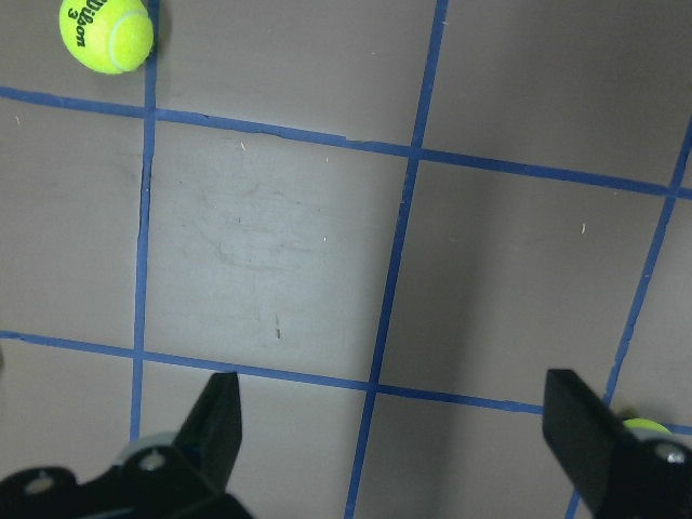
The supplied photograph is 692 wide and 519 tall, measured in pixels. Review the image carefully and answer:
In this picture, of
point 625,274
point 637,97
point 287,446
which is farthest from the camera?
point 287,446

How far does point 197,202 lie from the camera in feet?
1.565

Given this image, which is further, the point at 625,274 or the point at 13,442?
the point at 13,442

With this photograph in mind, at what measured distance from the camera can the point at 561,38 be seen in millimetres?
445

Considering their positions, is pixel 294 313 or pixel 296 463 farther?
pixel 296 463

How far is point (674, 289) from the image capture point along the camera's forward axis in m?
0.489

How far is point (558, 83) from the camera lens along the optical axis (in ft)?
1.486

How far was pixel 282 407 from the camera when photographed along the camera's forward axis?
519 millimetres

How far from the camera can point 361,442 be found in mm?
526

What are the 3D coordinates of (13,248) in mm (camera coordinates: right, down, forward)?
(-327, -13, 487)

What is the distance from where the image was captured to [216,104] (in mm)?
458

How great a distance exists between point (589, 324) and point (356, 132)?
297 mm

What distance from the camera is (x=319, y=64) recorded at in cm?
45.1

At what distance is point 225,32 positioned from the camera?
446mm

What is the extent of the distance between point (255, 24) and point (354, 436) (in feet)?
1.348

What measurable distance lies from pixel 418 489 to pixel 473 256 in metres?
0.259

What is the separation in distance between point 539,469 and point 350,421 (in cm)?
20.6

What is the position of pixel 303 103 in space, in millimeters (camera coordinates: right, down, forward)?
(-42, -144, 458)

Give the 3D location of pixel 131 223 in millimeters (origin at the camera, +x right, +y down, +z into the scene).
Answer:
(-209, -37, 482)

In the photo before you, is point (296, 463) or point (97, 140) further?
point (296, 463)

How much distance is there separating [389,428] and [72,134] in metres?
0.422

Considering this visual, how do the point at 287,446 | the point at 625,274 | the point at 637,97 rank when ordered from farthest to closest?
the point at 287,446 > the point at 625,274 > the point at 637,97

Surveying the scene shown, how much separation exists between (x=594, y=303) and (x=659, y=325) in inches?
2.78
